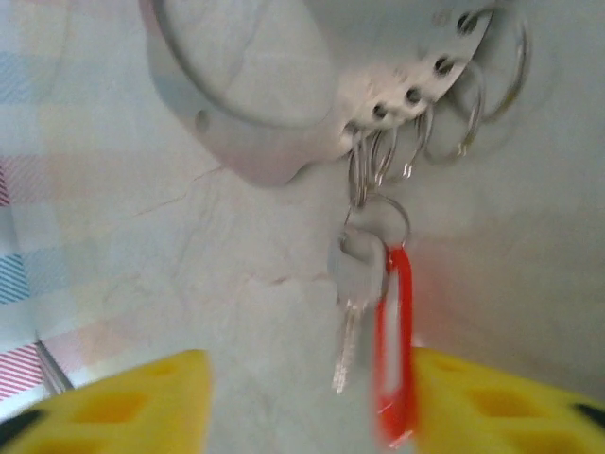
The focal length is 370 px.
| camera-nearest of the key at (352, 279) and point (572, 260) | Point (572, 260). |
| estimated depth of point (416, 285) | 0.102 m. |
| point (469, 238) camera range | 0.090 m. |
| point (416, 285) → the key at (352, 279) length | 0.022 m. |
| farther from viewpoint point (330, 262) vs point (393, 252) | Point (330, 262). |
